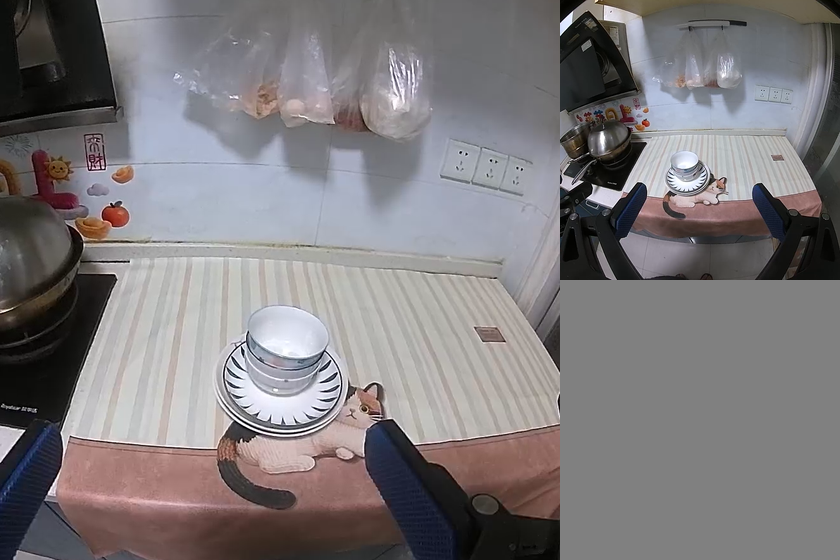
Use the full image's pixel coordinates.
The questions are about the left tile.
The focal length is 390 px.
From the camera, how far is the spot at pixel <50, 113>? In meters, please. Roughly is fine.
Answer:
0.53 meters
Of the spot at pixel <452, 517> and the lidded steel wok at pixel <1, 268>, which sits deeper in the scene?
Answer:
the lidded steel wok at pixel <1, 268>
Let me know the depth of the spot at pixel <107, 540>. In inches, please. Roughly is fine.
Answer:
17 inches
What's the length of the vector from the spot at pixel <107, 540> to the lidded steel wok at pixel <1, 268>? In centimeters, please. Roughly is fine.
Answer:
44 centimeters
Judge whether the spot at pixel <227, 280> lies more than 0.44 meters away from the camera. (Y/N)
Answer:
Y
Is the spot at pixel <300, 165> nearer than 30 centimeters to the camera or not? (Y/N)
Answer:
N
